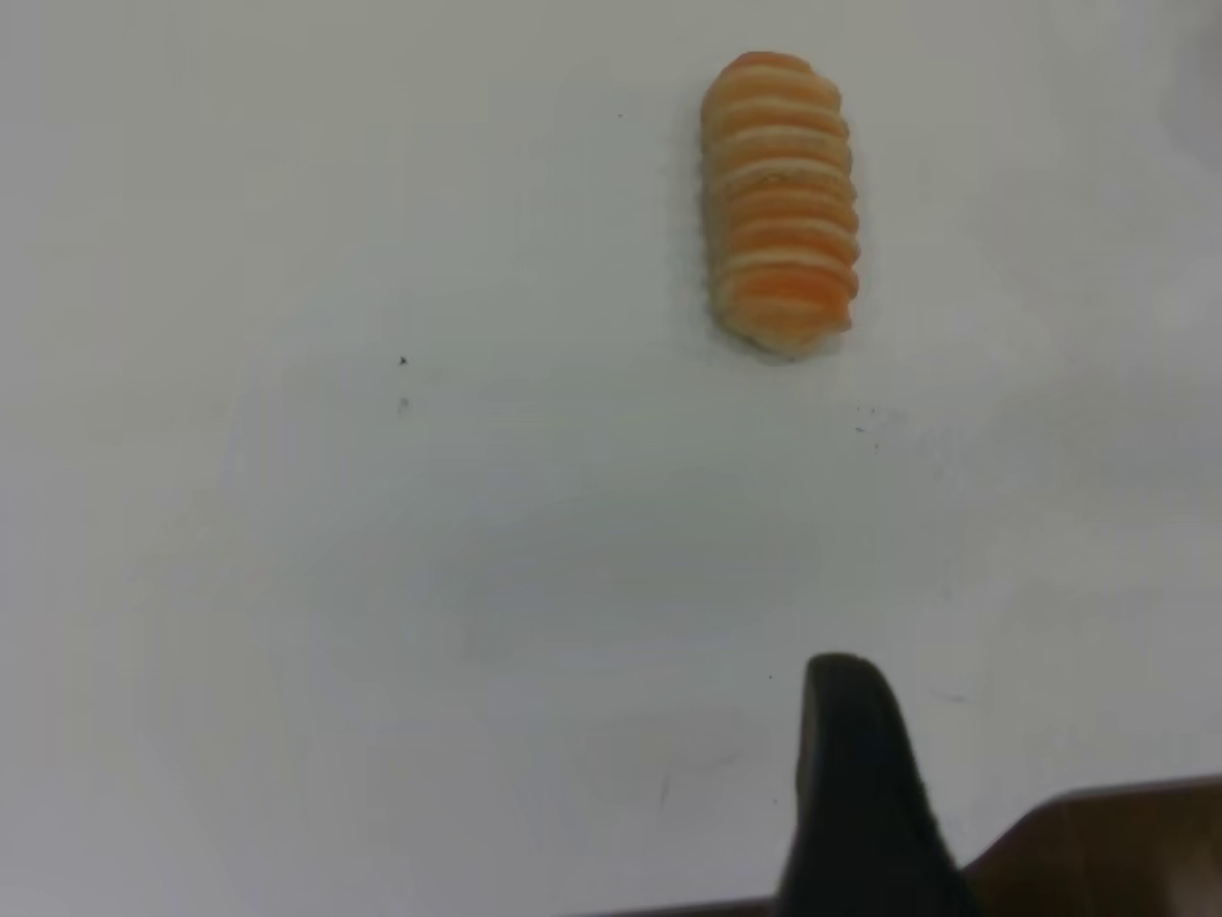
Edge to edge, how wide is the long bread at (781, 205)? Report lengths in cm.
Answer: Looks like 6.6 centimetres.
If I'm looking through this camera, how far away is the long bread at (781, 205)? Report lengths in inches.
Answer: Maybe 18.7 inches.
